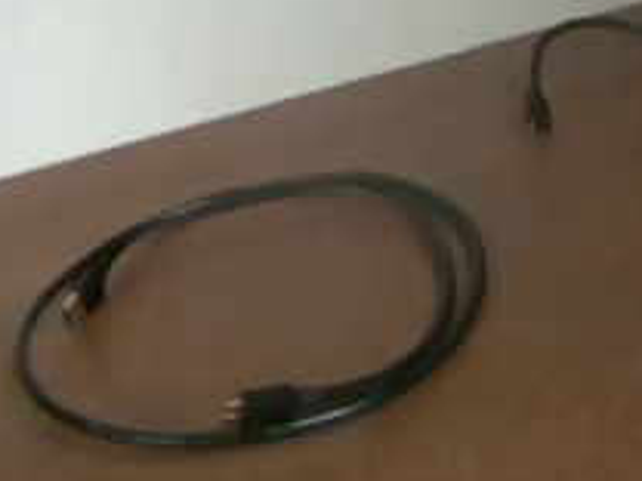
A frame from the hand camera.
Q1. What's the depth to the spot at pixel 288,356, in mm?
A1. 412 millimeters.

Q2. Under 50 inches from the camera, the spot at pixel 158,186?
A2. Yes.

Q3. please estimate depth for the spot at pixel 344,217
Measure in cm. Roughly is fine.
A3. 49 centimeters.

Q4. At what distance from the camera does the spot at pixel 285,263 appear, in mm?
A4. 470 millimeters.

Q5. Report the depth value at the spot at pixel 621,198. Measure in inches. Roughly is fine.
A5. 18 inches.

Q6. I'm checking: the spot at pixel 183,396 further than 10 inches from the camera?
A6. Yes.

